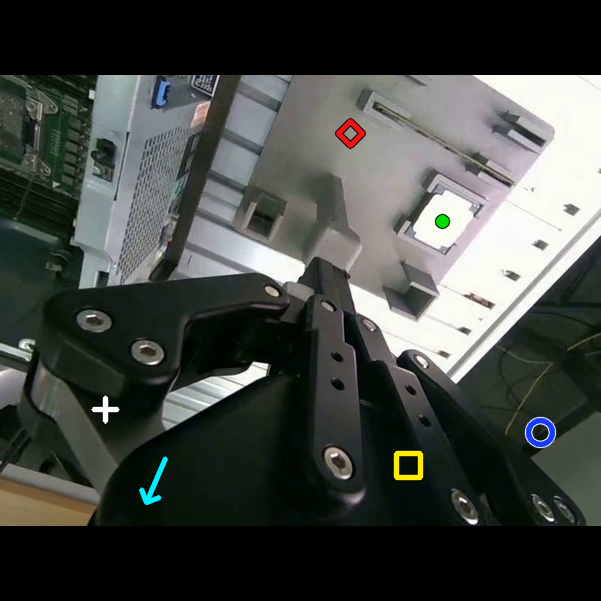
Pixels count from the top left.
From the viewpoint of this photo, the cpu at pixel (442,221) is 33.8 cm away.
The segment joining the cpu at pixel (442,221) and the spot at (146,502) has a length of 34.0 cm.
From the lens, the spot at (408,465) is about 7.3 cm away.
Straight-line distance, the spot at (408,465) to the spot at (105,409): 5.9 cm.
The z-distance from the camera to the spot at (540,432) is 171.6 cm.
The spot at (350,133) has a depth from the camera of 31.7 cm.
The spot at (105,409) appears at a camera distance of 6.8 cm.
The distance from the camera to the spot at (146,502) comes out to 5.1 cm.
